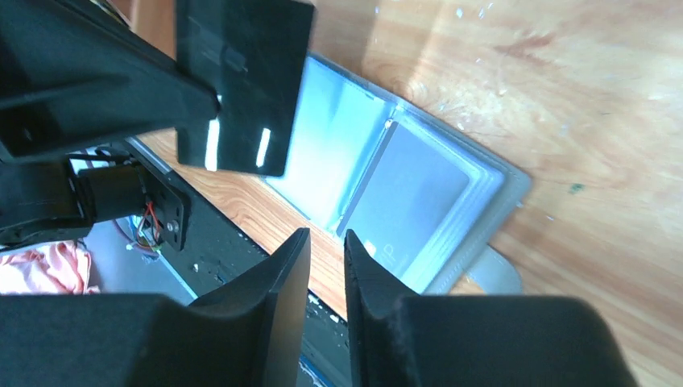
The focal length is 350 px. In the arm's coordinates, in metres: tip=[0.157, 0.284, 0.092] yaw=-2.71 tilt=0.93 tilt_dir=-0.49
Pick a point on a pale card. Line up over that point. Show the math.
Pale card: at (411, 189)
Going straight down, the gripper lands at: (395, 212)
Gap right in the picture ≈ 0.009 m
Gap up in the picture ≈ 0.014 m
Picture right, in the arm's axes = (cos(yaw), sin(yaw)) = (cos(-2.71), sin(-2.71)) = (-0.908, -0.418)
Picture up, in the arm's axes = (-sin(yaw), cos(yaw)) = (0.418, -0.908)
Move = gap right × picture right + gap up × picture up = 0.009 × (-0.908, -0.418) + 0.014 × (0.418, -0.908) = (-0.002, -0.016) m
New position = tip + move = (0.157, 0.284) + (-0.002, -0.016) = (0.155, 0.268) m
Distance to move = √((-0.002)² + (-0.016)²) = 0.016 m
Lined up already (within 0.02 m)? 0.016 < 0.02, so yes
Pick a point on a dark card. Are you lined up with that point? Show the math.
Dark card: at (242, 81)
Going straight down, the gripper lands at: (395, 212)
Gap right in the picture ≈ -0.033 m
Gap up in the picture ≈ 0.066 m
Picture right, in the arm's axes = (cos(yaw), sin(yaw)) = (cos(-2.71), sin(-2.71)) = (-0.908, -0.418)
Picture up, in the arm's axes = (-sin(yaw), cos(yaw)) = (0.418, -0.908)
Move = gap right × picture right + gap up × picture up = -0.033 × (-0.908, -0.418) + 0.066 × (0.418, -0.908) = (0.058, -0.046) m
New position = tip + move = (0.157, 0.284) + (0.058, -0.046) = (0.215, 0.238) m
Distance to move = √(0.058² + (-0.046)²) = 0.074 m
Lined up (within 0.02 m)? 0.074 ≥ 0.02, so no
